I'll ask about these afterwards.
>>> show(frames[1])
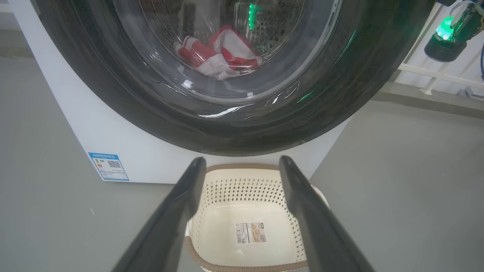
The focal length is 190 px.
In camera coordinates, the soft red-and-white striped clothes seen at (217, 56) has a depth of 39.2 centimeters.
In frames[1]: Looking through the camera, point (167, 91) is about 31.6 centimeters away.
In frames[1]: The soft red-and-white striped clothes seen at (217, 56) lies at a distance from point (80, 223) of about 53.3 centimeters.
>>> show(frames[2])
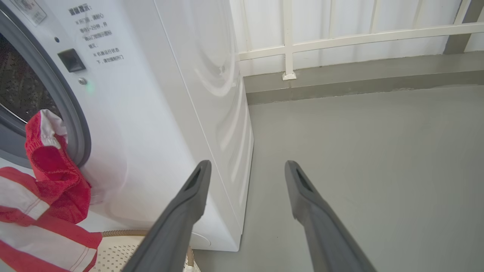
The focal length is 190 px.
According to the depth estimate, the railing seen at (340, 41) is 88.8 centimeters from the camera.
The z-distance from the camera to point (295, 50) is 92.7 centimeters.
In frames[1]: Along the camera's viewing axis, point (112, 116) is 36.6 centimeters out.
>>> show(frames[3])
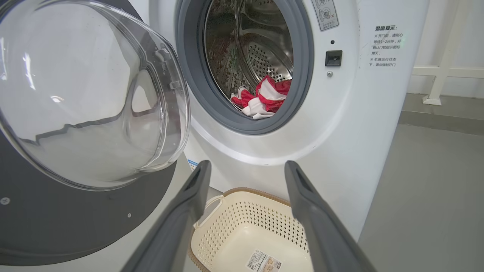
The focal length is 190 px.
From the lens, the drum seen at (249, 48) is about 66.4 centimeters away.
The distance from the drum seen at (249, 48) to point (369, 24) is 50.1 centimeters.
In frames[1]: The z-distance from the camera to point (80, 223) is 44.8 centimeters.
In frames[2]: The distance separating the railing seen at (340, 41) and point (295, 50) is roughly 21.6 centimeters.
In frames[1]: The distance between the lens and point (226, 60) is 39.5 centimeters.
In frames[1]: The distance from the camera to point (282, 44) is 35.2 centimeters.
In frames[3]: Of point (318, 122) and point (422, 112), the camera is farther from point (422, 112).
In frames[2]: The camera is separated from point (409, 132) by 63.6 centimeters.
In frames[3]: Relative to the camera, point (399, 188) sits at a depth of 59.3 centimeters.
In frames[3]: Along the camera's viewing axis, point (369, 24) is 21.4 centimeters out.
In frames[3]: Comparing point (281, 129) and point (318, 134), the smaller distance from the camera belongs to point (318, 134).
